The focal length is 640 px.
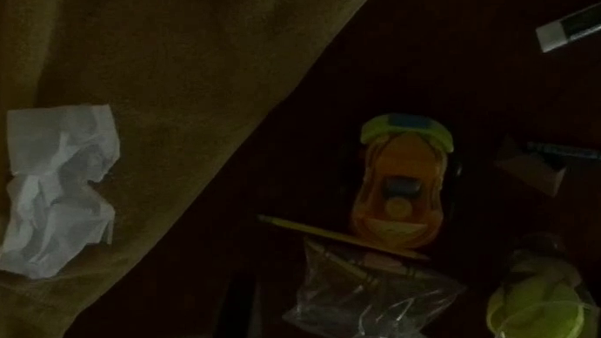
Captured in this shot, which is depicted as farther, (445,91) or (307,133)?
(307,133)

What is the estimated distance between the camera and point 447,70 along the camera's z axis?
495 mm

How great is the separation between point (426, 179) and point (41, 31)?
31.4 centimetres

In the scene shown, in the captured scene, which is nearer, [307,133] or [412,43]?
[412,43]

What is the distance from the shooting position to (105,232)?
2.061 ft

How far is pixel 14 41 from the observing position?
1.589 ft

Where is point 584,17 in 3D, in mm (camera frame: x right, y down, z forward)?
(196, -104, 444)

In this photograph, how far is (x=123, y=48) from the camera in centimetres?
51.0

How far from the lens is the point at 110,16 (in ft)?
1.62

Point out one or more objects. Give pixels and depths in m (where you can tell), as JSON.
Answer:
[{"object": "toy car", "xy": [401, 179], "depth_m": 0.495}, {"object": "pencil", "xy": [327, 233], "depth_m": 0.602}, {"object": "clear bag", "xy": [375, 305]}]

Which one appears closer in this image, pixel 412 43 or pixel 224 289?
pixel 412 43

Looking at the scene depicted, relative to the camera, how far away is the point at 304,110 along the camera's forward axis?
0.53m

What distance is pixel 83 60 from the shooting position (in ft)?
1.71

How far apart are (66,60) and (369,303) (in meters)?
0.35

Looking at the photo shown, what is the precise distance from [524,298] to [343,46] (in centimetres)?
25.1

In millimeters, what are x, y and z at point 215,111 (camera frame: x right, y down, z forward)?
(-70, -46, 532)

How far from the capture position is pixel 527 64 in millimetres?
484

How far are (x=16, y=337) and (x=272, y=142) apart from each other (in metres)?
0.44
